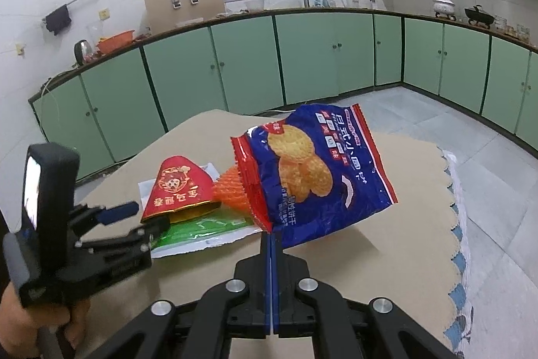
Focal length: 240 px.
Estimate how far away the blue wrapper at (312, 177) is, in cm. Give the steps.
Real span ≈ 7.8 cm
Edges: (288, 116), (334, 231)
Apparent span = √((334 − 288)² + (231 − 116)²) = 124 px
Depth = focal length × real span / apparent span = 240 × 7.8 / 124 = 15.1 cm
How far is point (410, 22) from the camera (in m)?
1.60
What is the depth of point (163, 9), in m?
1.21
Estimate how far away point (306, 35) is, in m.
1.47
